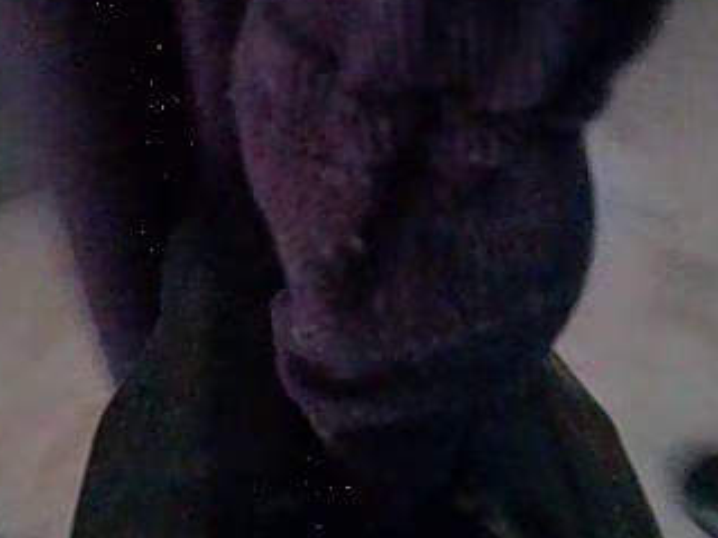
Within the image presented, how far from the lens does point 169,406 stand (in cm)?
6.3

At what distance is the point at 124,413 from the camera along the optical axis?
0.066 m

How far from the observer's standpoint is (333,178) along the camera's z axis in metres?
0.057

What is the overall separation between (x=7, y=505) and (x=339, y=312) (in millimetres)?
750

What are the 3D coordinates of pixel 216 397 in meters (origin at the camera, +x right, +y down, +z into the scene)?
(-0.010, 0.009, 0.062)

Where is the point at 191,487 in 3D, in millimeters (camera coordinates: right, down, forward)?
(-11, 14, 58)

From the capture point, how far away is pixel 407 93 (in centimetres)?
5.5

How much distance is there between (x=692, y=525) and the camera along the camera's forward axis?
28.23 inches

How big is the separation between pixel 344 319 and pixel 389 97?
15 mm

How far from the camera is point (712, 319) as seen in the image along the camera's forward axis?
80.1 centimetres

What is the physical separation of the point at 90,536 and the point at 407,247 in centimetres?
2.8

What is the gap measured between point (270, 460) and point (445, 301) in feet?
0.051

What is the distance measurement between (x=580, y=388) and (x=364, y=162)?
1.07 inches

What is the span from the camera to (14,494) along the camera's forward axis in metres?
0.732

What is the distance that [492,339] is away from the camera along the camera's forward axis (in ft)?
0.199

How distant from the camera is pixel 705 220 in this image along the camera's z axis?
84.3 cm

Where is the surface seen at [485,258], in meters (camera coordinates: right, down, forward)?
(0.008, -0.001, 0.058)
